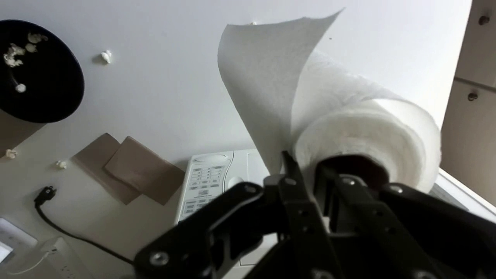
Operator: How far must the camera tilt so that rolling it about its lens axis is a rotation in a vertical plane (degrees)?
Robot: 66 deg.
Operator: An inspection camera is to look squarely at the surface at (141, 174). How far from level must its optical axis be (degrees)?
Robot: 88 deg.
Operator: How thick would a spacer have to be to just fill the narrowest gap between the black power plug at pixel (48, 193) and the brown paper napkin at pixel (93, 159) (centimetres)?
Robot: 8.9 cm.
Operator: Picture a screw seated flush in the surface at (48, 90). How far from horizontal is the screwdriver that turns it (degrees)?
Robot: 83 deg.
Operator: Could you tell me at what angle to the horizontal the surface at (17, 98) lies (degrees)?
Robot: 36 deg.
